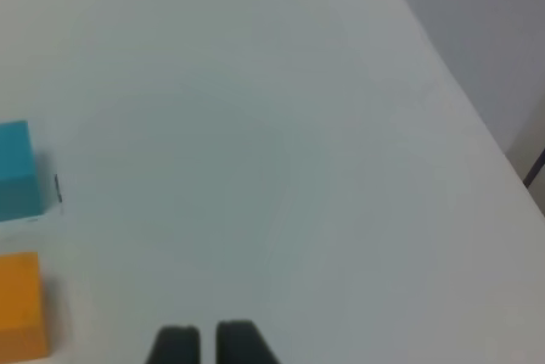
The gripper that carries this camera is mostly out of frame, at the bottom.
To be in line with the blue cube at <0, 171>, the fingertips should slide 9.0 centimeters to the left.
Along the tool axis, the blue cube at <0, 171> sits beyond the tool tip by 27.5 centimeters.
